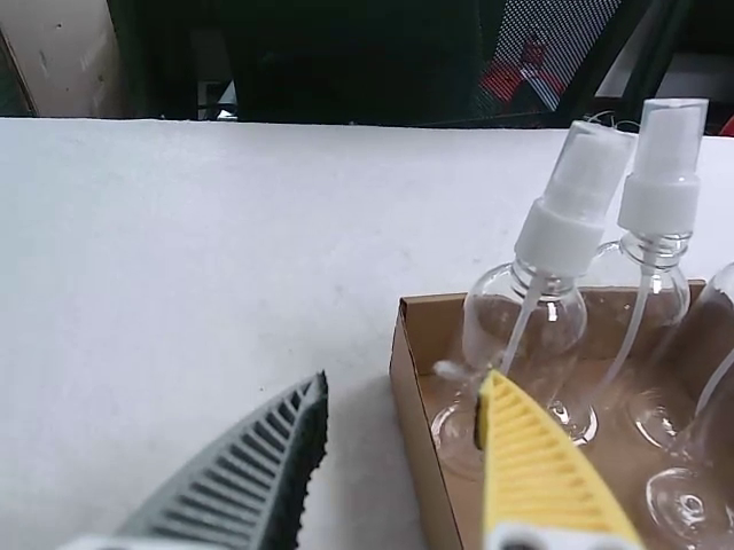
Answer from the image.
- the box wall @ (x=412, y=379) distance to camera: 212 mm
- measured depth of the spot at (x=522, y=154): 437 mm
- the spot at (x=426, y=77) depth from viewpoint: 603 mm
- the spot at (x=283, y=374) depth estimate: 266 mm
- estimated depth of the spot at (x=369, y=345): 283 mm
- closer to camera (the capped bottle @ (x=528, y=311) vs the spot at (x=579, y=60)): The capped bottle @ (x=528, y=311)
- sensor-to-spot at (x=689, y=173) distance: 159 mm
